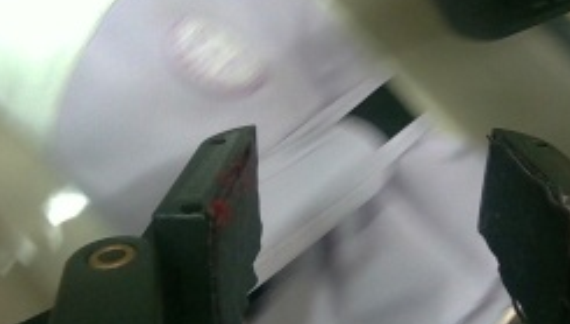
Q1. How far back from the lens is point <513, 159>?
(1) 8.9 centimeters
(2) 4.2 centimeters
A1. 1

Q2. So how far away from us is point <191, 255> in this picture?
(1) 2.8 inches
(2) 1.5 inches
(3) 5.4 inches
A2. 1

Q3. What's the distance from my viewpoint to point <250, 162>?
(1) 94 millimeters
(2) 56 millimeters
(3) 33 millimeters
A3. 1

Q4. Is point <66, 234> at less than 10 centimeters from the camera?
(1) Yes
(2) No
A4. 2

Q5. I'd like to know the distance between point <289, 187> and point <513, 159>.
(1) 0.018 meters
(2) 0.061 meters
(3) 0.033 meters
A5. 2

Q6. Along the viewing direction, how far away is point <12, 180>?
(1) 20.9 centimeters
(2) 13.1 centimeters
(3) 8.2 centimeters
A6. 1

